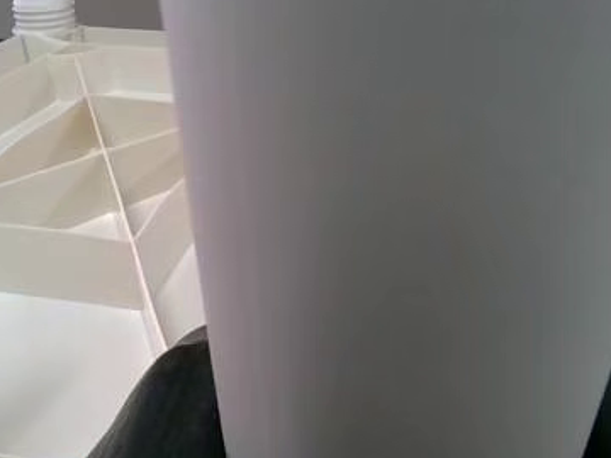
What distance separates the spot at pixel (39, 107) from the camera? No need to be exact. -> Depth: 47 cm.
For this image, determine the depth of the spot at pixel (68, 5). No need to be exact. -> 53 cm.
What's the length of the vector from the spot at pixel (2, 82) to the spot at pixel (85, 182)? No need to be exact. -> About 17 cm, straight-line.
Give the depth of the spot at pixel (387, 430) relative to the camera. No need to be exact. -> It's about 5 cm away.
